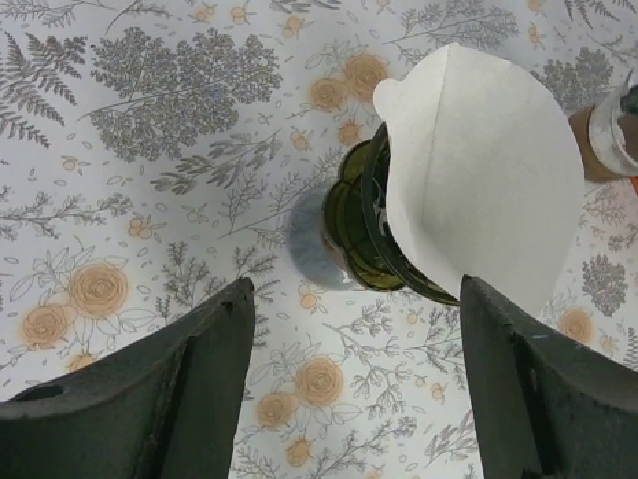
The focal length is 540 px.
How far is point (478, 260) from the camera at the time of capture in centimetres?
23.1

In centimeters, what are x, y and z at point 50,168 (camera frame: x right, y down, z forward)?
(-19.3, -5.2, 40.1)

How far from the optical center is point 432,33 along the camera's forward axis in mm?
497

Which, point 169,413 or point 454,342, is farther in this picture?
point 454,342

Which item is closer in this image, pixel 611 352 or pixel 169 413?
pixel 169 413

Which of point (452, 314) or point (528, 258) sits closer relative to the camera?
point (528, 258)

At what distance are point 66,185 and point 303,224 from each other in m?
0.178

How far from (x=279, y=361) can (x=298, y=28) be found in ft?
0.922

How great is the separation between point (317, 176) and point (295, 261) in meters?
0.074

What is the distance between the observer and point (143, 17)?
428 millimetres

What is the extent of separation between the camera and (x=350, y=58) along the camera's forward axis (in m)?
0.472

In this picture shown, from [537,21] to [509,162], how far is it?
1.278 ft

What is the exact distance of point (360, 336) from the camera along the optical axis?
0.452m

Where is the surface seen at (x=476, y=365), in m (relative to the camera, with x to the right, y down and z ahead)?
(0.037, 0.030, 0.125)

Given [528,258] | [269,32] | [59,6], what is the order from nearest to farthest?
[528,258] < [59,6] < [269,32]

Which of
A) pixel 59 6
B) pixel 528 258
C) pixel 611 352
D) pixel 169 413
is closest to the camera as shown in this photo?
pixel 169 413

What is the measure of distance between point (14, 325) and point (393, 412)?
0.960 ft

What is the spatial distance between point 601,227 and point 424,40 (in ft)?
0.860

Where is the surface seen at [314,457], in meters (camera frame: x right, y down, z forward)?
(-0.003, 0.173, 0.433)

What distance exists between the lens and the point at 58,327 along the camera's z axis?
39.4 centimetres

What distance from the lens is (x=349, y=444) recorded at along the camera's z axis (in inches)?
17.37

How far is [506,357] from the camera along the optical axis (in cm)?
9.9

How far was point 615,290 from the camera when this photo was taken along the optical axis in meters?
0.528
